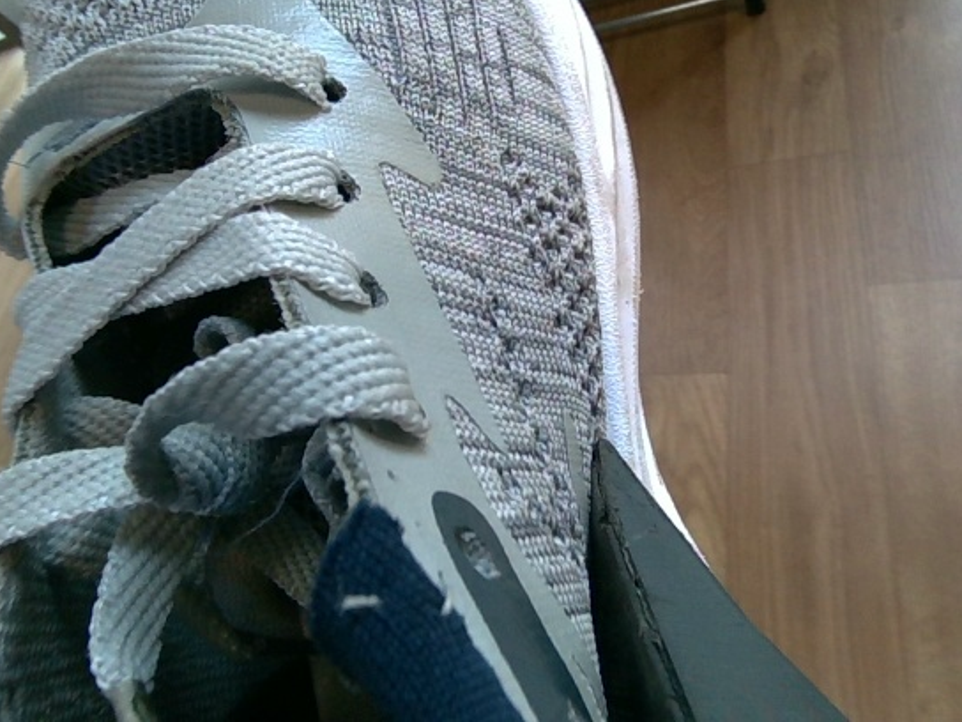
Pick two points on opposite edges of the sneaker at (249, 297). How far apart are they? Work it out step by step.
True size ≈ 8.3 cm
Opposite edges: (20, 297), (633, 297)
Apparent size = 633 − 20 = 613 px
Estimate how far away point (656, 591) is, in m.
0.07
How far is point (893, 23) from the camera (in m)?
0.66
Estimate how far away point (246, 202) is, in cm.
7.0
